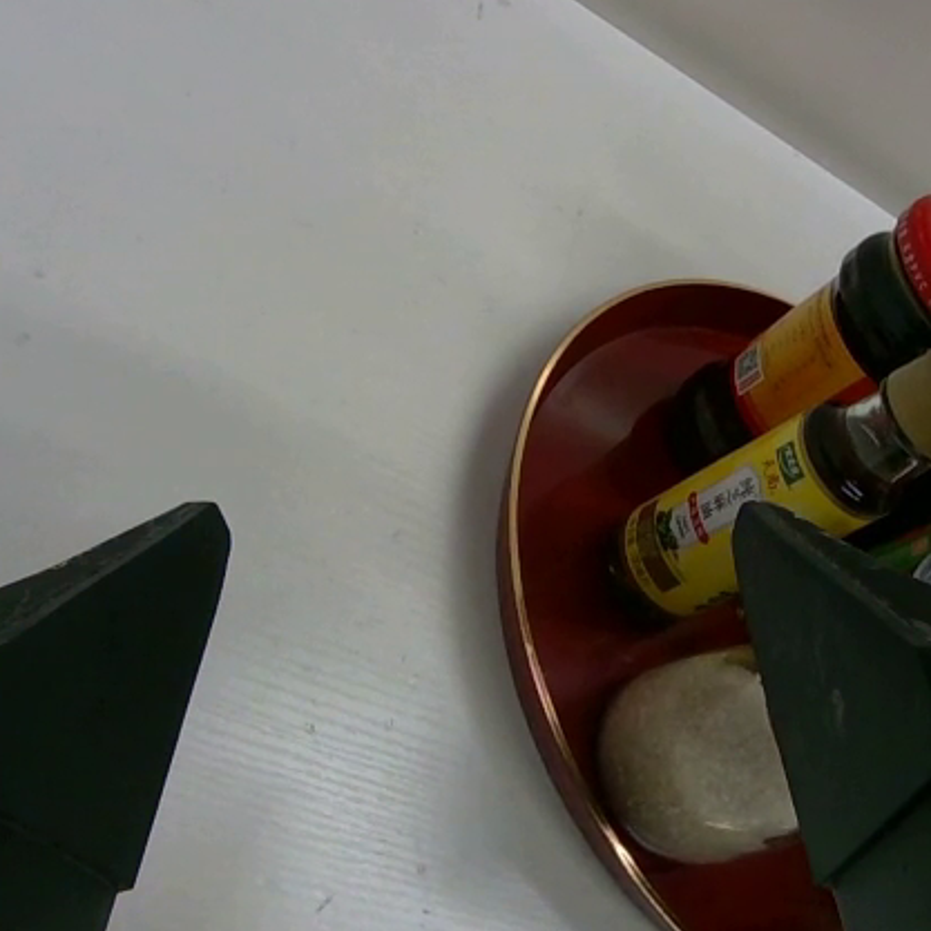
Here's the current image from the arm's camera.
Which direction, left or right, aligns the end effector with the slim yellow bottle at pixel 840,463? Hmm, right.
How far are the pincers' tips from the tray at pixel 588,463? roughly 7.7 in
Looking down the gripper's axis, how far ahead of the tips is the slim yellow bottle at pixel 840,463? 2.4 in in the pointing direction.
